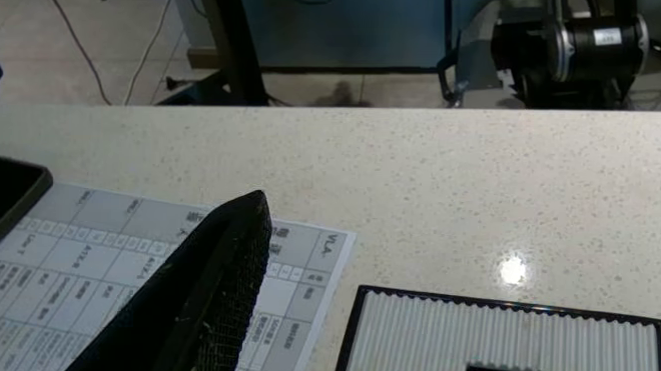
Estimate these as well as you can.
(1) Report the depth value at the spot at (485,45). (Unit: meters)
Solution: 1.567 m
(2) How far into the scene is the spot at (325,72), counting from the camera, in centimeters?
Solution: 209.3 cm
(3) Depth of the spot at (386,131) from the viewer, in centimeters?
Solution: 57.3 cm
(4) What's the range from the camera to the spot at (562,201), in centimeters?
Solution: 47.4 cm
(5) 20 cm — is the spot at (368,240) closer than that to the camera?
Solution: No
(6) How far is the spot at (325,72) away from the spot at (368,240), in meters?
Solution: 1.641 m
